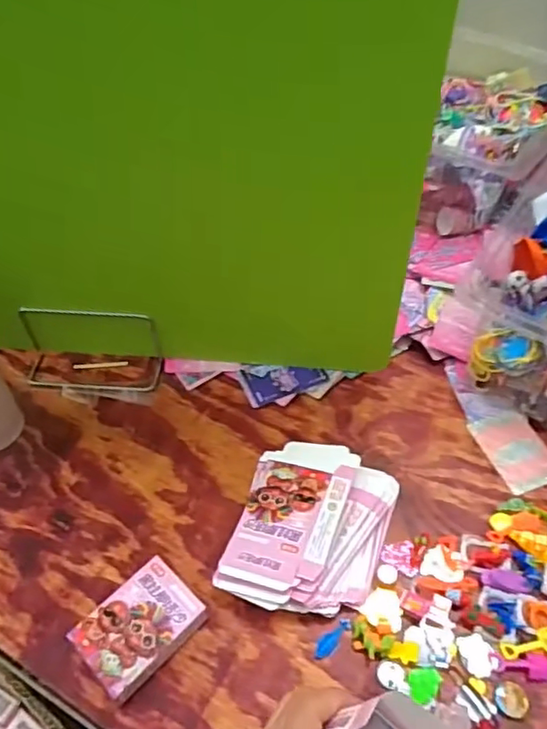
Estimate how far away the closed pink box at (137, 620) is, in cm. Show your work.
Endpoints: (92, 673), (187, 585)
True span ≈ 10.5 cm
Span in pixels = √((187 - 92)² + (673 - 585)²) = 129 px
Focal length ≈ 580 px
Distance = focal length × true span / span in pixels = 580 × 10.5 / 129 = 47.2 cm
